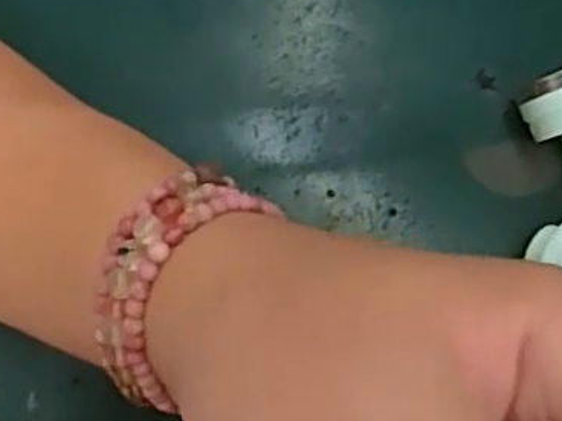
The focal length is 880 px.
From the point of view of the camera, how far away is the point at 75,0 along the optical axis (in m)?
0.337

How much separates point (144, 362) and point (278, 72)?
15.0 centimetres

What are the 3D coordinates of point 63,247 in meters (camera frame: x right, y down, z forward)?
(-0.059, 0.010, 0.242)

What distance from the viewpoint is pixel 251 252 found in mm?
190

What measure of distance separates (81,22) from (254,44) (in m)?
0.067

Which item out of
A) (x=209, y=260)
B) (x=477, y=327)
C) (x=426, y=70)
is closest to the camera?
(x=477, y=327)

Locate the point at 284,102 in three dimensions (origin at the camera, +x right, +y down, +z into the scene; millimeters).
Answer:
(1, -40, 323)

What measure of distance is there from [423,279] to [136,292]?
0.214ft

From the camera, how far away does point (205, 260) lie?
0.192m

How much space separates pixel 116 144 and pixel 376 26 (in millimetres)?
136

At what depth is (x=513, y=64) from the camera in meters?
0.325

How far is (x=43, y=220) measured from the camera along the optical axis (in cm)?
24.1

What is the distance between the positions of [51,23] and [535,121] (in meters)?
0.183

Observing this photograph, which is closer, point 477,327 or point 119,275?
point 477,327

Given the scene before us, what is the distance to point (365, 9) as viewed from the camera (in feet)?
1.087

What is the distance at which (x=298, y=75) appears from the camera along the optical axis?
0.325 meters

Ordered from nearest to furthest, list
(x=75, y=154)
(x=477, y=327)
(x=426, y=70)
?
(x=477, y=327), (x=75, y=154), (x=426, y=70)

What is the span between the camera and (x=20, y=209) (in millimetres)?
243

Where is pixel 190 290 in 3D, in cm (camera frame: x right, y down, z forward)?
(-1.9, 1.7, 18.9)

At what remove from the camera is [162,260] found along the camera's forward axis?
0.639 feet

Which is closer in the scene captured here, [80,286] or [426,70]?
[80,286]
